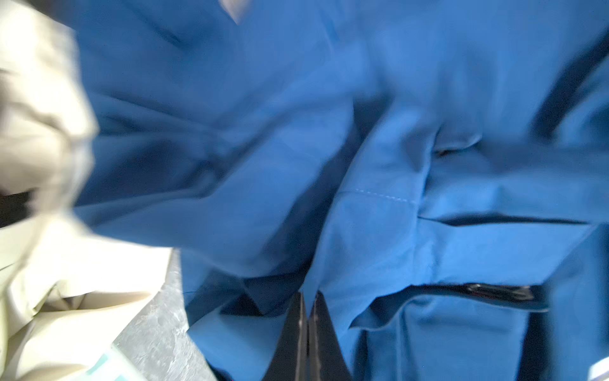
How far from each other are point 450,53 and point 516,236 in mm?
136

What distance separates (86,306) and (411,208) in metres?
0.425

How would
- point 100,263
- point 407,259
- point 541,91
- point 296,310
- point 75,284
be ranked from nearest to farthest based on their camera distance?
point 296,310, point 407,259, point 541,91, point 100,263, point 75,284

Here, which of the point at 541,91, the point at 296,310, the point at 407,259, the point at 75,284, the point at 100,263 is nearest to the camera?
the point at 296,310

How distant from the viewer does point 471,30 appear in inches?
6.52

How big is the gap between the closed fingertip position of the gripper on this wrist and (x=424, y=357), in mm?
84

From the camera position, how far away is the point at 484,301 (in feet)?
0.381

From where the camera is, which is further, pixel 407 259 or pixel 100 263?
pixel 100 263

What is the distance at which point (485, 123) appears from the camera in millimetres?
168

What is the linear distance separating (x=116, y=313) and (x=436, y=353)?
353mm

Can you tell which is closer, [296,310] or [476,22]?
[296,310]

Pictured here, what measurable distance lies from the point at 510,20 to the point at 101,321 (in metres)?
0.510

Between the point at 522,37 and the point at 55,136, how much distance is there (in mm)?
466

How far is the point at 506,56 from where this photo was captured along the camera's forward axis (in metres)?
0.165

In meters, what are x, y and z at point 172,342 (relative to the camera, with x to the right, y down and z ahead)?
(-0.179, 0.195, 0.282)

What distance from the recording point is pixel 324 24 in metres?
0.171

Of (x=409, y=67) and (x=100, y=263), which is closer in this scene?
(x=409, y=67)

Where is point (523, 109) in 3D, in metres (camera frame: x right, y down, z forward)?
(0.170, -0.055, 0.166)

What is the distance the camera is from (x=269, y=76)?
0.551 ft

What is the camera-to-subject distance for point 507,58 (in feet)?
0.540

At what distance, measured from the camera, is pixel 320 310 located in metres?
0.080

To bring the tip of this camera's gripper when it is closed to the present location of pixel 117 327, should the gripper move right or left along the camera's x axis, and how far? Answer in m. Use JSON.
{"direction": "left", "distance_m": 0.244}

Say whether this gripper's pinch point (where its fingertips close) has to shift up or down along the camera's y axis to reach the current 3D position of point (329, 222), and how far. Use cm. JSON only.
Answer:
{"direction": "up", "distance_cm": 3.2}

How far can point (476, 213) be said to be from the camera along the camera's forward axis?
0.116 meters

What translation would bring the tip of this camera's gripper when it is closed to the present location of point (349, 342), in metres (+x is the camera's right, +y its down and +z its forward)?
(0.024, 0.033, 0.025)

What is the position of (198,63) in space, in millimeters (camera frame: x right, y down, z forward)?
(-87, -91, 170)

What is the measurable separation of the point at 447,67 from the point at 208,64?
0.622ft
